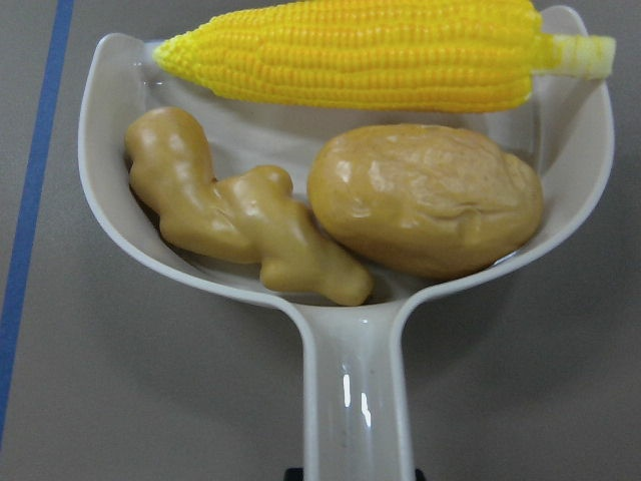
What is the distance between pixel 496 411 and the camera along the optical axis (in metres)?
0.198

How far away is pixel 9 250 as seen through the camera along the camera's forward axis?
0.233m

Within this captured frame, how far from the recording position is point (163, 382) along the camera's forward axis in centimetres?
20.9

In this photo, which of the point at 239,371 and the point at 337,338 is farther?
the point at 239,371

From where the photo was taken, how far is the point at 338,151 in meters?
0.177

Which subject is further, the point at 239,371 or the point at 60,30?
the point at 60,30

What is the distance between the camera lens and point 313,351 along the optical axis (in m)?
0.146

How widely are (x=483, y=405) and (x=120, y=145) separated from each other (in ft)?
0.640

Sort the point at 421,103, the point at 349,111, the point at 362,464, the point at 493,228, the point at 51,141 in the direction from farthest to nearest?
the point at 51,141, the point at 349,111, the point at 421,103, the point at 493,228, the point at 362,464

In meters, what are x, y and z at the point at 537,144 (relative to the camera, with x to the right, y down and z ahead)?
(0.104, -0.047, 0.223)

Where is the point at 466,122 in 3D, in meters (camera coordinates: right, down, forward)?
(0.071, -0.059, 0.229)

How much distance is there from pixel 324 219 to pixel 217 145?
0.084 metres

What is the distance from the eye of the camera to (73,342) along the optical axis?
21.7cm

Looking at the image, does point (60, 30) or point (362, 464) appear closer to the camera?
point (362, 464)

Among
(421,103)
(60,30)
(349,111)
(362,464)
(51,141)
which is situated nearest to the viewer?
(362,464)

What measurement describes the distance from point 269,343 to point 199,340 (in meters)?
0.032

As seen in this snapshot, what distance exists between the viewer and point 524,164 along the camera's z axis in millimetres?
180

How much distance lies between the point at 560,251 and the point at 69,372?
234mm

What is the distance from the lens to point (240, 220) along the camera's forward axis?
18.4 cm

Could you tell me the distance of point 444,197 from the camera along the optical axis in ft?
0.544

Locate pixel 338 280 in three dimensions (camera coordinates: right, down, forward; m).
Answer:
(0.007, 0.015, 0.184)

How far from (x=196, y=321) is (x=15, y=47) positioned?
20.0cm

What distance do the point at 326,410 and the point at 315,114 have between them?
0.482 feet
